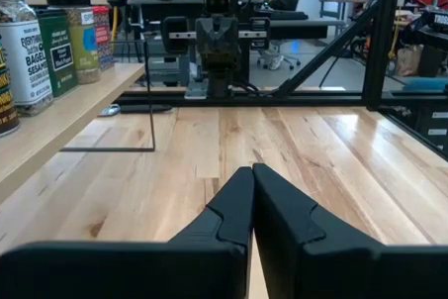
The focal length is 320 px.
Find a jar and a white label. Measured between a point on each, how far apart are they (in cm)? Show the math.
Jar: at (13, 13), depth ~ 24.4 cm
White label: at (22, 45), depth ~ 25.2 cm
Gap in the image plane ~ 2.2 cm
Depth gap = 25.2 - 24.4 = 0.8 cm
Distance = sqrt(gap in the image plane**2 + depth gap**2) = sqrt(2.2**2 + 0.8**2) = 2.3 cm
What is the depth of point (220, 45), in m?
0.531
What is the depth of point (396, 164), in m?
0.506
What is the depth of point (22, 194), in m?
0.426
